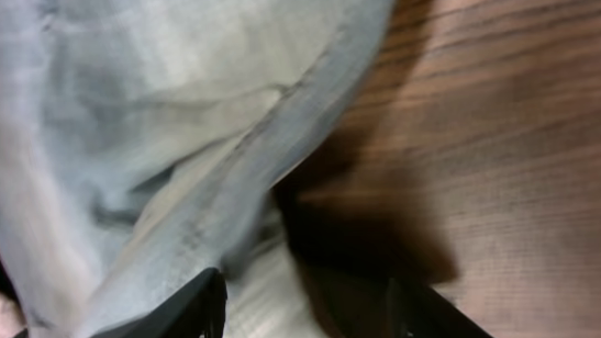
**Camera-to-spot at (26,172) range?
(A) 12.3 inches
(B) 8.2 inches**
A

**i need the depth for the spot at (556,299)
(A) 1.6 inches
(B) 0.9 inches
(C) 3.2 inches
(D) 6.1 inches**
D

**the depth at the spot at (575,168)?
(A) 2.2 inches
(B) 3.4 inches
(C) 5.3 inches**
C

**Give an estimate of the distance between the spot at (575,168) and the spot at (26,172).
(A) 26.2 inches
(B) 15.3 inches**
B

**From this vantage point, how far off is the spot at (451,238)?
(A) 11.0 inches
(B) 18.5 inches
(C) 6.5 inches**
C

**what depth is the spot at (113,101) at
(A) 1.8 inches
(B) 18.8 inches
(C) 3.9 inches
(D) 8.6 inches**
D

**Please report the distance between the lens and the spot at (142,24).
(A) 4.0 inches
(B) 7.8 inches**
B

